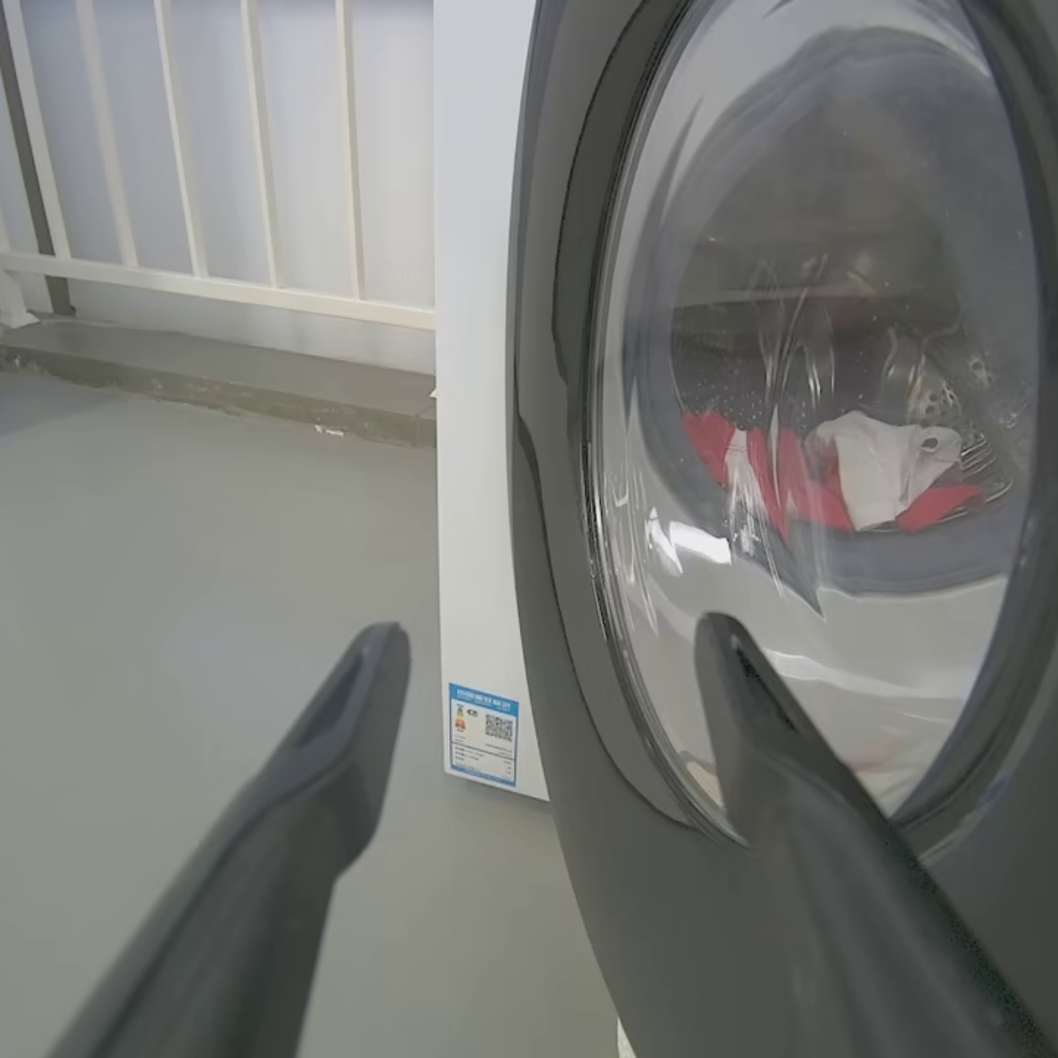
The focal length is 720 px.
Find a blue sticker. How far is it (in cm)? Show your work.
Location: (482, 732)
Edges: (446, 735), (517, 737)
Span in the image = √((517 − 446)² + (737 − 735)²) = 71 px
Real span ≈ 6.6 cm
Depth = focal length × real span ÷ span in the image = 720 × 6.6 ÷ 71 = 66.9 cm
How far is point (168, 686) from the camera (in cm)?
73.5
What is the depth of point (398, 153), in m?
1.045
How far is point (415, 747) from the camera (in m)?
0.702
